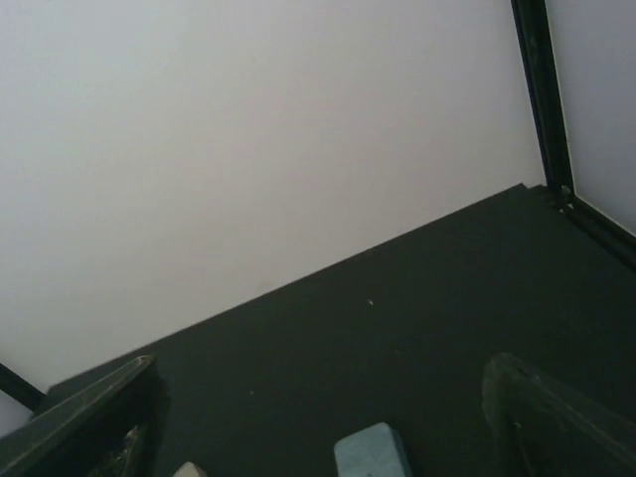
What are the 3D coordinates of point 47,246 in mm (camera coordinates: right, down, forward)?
(-497, 13, 717)

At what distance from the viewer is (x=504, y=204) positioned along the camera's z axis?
0.647 metres

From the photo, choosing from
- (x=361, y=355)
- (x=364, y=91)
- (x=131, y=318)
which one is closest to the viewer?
(x=361, y=355)

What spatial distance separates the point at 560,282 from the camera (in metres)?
0.480

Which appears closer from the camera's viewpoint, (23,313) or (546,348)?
(546,348)

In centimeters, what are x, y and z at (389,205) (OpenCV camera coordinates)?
(13.4, -6.2, 69.5)

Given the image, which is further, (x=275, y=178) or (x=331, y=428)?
(x=275, y=178)

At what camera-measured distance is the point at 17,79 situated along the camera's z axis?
56.0 cm

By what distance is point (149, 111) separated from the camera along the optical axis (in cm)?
59.3

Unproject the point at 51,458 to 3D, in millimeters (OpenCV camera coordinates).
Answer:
(-39, 32, 57)

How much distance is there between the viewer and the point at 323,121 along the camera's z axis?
0.612 meters

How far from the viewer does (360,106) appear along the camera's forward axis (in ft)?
1.973

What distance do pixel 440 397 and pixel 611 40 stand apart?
1.452 feet

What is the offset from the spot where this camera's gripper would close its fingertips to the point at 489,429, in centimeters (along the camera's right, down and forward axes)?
(17.4, 15.8, 29.2)

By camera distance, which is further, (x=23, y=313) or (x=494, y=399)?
(x=23, y=313)

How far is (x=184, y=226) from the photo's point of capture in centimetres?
70.4

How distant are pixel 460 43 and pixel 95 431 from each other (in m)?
0.635

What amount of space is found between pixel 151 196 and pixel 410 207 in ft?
1.494

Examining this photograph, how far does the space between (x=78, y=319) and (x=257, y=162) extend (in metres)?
0.533

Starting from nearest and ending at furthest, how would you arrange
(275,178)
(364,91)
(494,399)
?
(494,399), (364,91), (275,178)

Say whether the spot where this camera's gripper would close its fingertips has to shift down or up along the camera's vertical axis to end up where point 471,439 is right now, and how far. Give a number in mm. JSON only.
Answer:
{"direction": "down", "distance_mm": 169}

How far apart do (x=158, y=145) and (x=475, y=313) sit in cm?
53.6

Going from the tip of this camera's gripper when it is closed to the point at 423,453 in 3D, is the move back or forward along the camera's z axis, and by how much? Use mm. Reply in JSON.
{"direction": "forward", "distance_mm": 304}

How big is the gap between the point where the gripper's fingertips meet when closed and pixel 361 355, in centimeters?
46.7

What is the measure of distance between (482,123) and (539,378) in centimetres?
62.8

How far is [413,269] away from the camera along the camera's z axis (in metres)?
0.628

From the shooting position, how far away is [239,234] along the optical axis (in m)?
0.717
